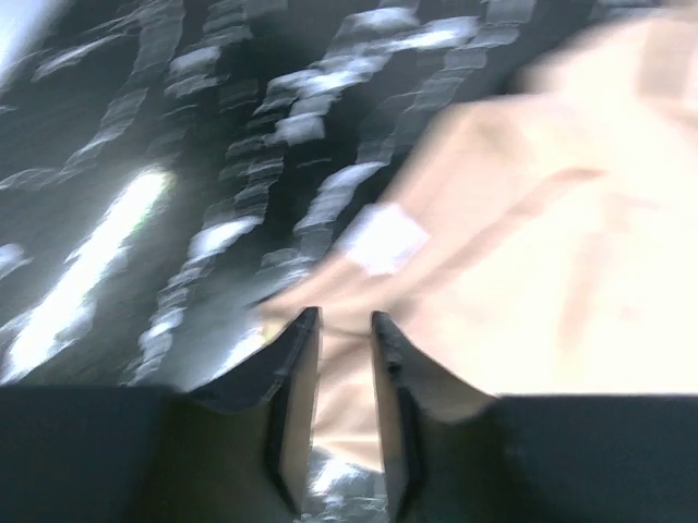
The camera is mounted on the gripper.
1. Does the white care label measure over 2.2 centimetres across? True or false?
True
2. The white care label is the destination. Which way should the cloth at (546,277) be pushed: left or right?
Left
